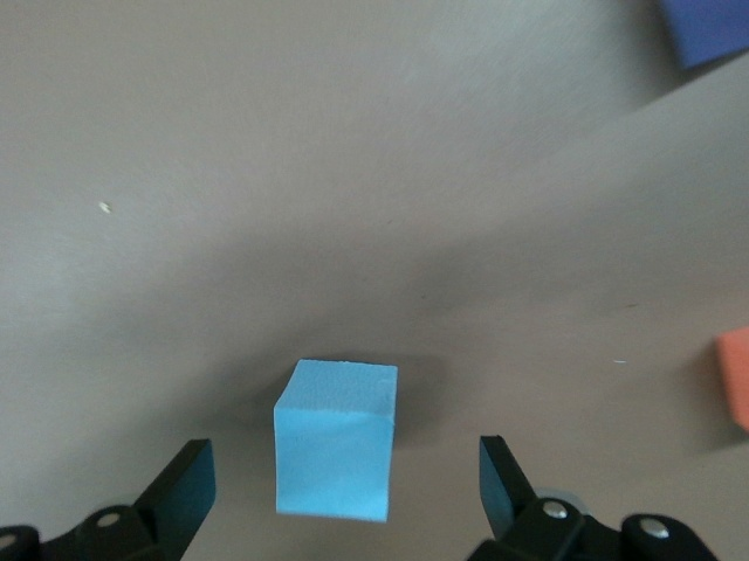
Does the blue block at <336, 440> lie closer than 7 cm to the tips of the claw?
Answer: Yes
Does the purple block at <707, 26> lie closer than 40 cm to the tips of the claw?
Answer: Yes
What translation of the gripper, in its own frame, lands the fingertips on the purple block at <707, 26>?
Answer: Right: 15.5 cm, up: 16.6 cm, forward: 5.0 cm
